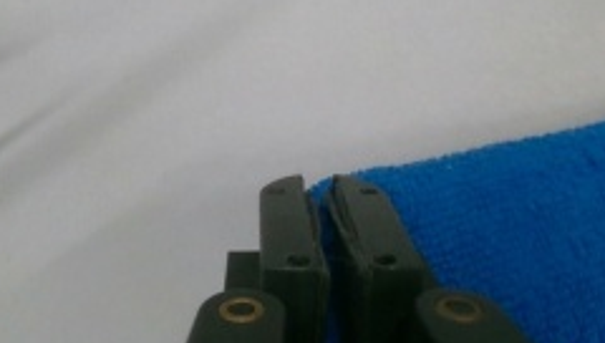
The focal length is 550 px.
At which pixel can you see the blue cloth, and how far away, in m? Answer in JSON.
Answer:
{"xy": [586, 255], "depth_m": 0.105}

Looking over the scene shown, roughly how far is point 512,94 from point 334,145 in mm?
55

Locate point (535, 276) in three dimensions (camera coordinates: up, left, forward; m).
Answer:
(-0.019, -0.042, 0.102)

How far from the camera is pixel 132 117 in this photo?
141 millimetres

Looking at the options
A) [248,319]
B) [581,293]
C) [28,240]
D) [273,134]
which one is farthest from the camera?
[273,134]

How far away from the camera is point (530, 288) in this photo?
0.331ft

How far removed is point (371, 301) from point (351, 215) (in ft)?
0.05

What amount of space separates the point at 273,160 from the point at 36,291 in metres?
0.07

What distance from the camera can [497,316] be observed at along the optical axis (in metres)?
0.07

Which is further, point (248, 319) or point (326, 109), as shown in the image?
point (326, 109)

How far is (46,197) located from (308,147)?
6.7 cm

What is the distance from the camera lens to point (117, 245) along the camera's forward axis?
127 millimetres

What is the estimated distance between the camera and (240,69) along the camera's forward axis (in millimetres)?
152

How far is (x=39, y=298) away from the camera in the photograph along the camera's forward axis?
0.12m

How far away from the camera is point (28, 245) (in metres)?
0.12

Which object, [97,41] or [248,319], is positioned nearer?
[248,319]

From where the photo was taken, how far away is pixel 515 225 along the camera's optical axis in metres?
0.11

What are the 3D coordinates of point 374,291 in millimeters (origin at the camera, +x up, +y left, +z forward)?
(-16, -10, 75)
